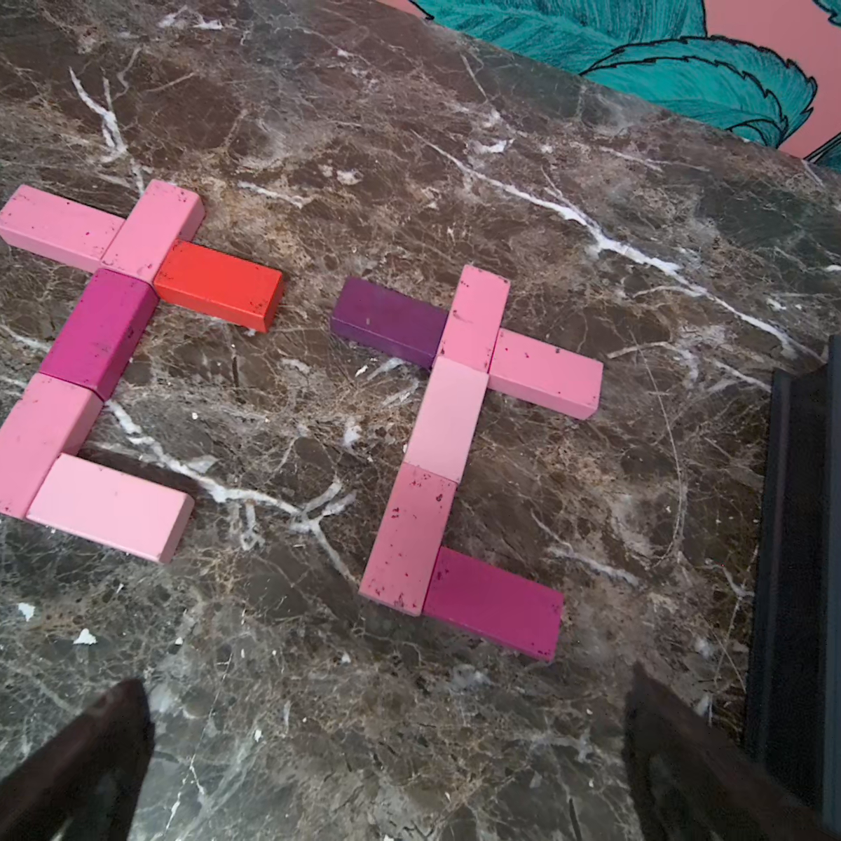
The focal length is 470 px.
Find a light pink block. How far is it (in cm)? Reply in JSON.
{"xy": [97, 503], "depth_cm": 20.6}
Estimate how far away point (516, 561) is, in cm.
23.3
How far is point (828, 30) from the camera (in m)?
0.328
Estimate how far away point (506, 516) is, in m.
0.240
